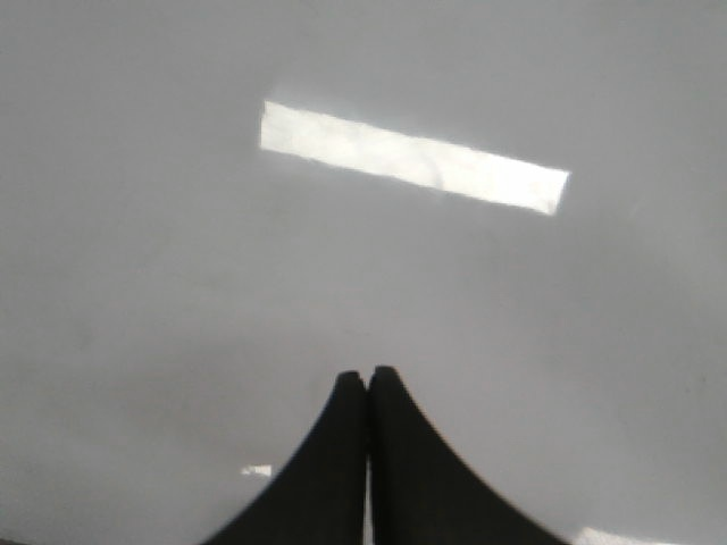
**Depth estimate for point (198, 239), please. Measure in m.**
About 0.198 metres

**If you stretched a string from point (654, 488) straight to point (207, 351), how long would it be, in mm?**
About 155 millimetres

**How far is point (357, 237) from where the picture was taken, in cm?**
About 20.4 centimetres

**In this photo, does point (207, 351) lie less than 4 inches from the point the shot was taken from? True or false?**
False

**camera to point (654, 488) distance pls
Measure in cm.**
About 18.5 centimetres

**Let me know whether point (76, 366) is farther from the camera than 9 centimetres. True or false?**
True

